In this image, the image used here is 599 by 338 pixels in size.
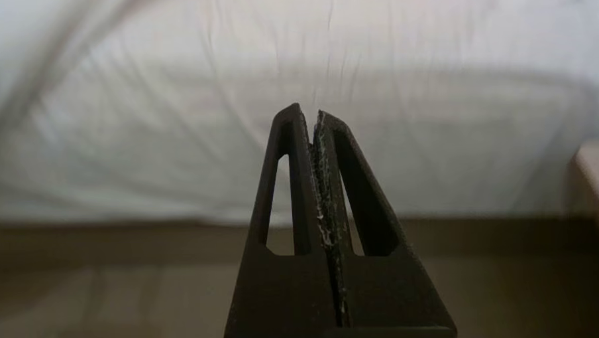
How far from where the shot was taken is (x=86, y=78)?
403mm

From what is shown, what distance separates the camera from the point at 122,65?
400 millimetres

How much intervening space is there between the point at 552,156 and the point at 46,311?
0.86m

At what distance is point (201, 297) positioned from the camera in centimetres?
81.2

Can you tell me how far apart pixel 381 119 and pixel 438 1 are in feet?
0.44

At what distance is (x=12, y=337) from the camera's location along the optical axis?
2.503 ft

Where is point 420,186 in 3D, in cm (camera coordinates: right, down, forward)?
(14.1, 2.0, 51.3)

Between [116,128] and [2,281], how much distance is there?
610mm

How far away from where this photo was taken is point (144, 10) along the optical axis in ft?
1.34

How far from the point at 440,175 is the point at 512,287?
1.600 feet

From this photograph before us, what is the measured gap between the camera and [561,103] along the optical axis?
443mm

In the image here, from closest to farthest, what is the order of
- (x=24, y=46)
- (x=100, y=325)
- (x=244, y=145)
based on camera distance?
(x=24, y=46) → (x=244, y=145) → (x=100, y=325)

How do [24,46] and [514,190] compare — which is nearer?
[24,46]

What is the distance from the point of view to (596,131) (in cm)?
47.5

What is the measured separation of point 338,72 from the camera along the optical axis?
1.346ft

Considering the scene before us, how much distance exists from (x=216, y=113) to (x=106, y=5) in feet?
0.47

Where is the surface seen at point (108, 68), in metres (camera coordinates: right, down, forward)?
(-0.185, -0.096, 0.400)

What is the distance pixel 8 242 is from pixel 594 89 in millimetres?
942

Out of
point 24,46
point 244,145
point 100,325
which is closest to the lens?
point 24,46

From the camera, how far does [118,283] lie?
32.51 inches

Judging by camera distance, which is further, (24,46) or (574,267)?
(574,267)

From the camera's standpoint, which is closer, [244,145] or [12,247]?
[244,145]

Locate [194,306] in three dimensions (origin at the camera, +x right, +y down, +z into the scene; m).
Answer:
(-0.197, 0.254, 0.803)
